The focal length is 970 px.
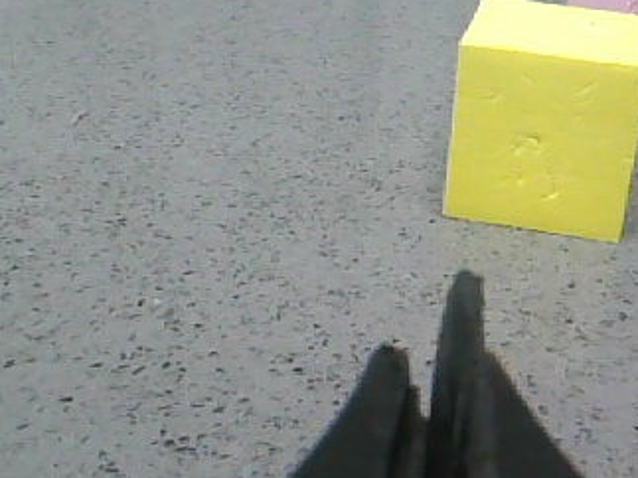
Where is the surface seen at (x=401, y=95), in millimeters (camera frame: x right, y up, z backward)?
(36, 64, -426)

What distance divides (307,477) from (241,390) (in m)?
0.155

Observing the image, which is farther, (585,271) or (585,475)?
(585,271)

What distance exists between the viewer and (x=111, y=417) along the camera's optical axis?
0.769 ft

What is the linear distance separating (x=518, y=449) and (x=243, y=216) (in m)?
0.236

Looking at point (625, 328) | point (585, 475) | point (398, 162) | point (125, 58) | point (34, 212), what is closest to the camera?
point (585, 475)

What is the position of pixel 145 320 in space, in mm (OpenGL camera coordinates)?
(-46, -22, -269)

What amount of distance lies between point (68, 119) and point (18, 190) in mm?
62

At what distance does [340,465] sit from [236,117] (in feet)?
1.037

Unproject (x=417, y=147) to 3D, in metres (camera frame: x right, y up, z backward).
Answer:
(0.038, 0.036, -0.377)

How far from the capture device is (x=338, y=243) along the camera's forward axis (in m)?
0.308

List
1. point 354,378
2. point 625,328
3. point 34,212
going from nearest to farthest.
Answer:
point 354,378 < point 625,328 < point 34,212

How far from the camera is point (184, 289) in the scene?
0.929 feet

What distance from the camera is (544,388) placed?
24.4 centimetres

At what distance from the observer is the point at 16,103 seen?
0.402 meters

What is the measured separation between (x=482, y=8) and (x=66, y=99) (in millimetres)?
178

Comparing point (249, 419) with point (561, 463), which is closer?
point (561, 463)

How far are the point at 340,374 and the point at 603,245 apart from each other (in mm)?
112

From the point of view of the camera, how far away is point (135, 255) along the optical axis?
29.9cm

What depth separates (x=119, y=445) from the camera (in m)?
0.226

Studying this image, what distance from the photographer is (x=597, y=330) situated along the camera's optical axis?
26.7cm

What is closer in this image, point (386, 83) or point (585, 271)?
point (585, 271)

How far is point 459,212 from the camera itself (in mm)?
323
